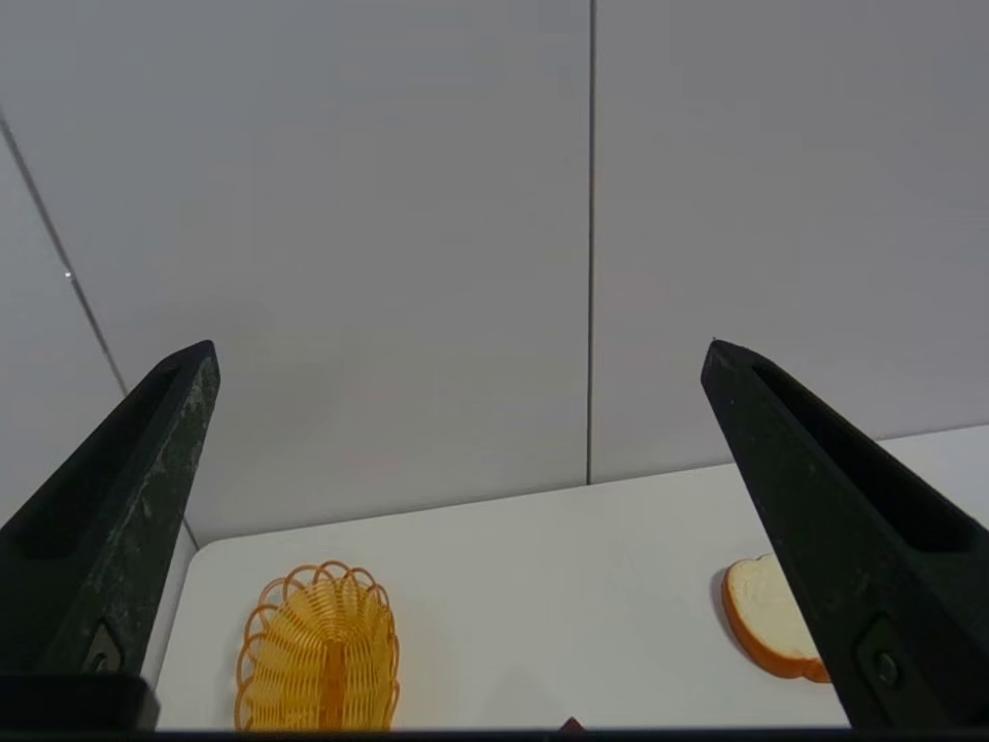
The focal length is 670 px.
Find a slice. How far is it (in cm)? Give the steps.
Position in the image: (770, 630)
Edges: (740, 560), (791, 677)
Span in pixels = √((791 - 740)² + (677 - 560)²) = 128 px
Real span ≈ 8.8 cm
Depth = focal length · real span / span in pixels = 670 · 8.8 / 128 = 46.1 cm
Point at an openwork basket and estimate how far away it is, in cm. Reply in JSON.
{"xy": [316, 661], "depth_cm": 51.9}
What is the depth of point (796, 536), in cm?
9.5
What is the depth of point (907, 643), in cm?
7.4
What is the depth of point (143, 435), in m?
0.095
